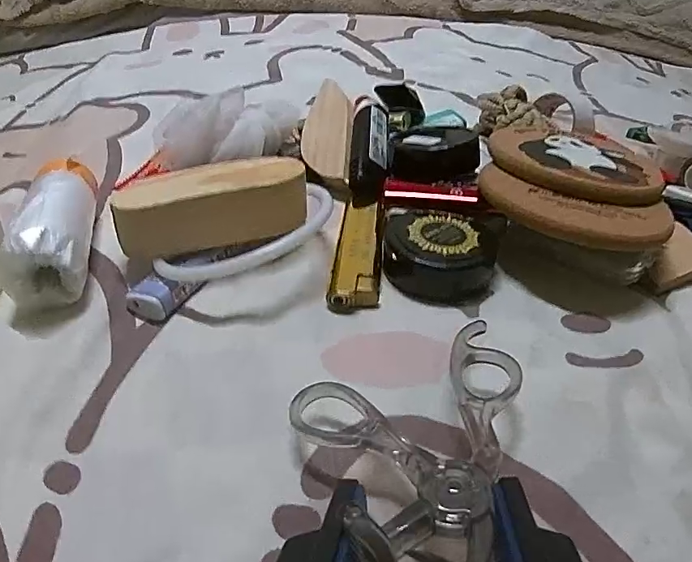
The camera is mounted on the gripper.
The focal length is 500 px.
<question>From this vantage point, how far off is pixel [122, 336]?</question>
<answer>The depth is 18.1 cm.</answer>
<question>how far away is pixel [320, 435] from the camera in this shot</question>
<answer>The depth is 14.3 cm.</answer>
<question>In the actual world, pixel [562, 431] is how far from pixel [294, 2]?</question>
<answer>My estimate is 74.7 cm.</answer>
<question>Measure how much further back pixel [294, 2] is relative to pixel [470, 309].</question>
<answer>Roughly 49.5 cm.</answer>
